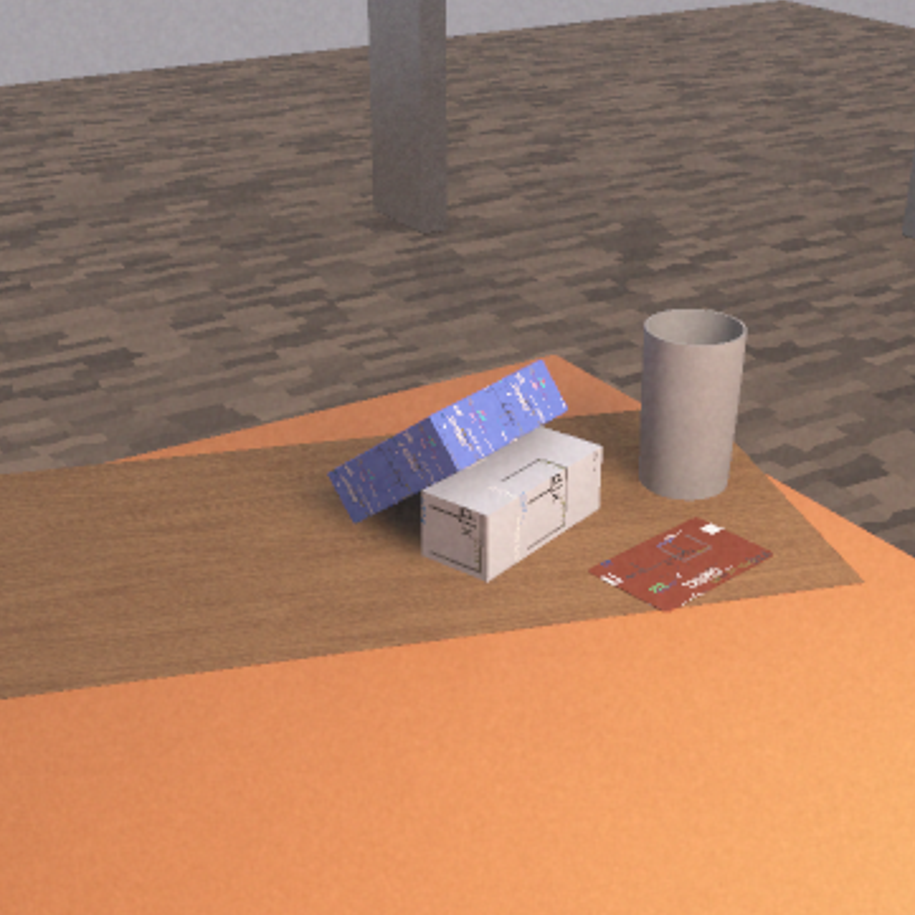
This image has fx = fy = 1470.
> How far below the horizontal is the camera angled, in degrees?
26
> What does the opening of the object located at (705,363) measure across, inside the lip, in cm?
5
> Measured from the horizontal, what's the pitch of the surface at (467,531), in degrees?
90
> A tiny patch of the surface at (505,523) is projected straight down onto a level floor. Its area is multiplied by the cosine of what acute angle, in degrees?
89
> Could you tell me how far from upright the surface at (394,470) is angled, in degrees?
0
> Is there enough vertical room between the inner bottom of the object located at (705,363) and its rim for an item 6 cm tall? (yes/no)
yes
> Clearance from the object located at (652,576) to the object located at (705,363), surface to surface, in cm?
2
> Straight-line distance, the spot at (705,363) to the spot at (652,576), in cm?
12
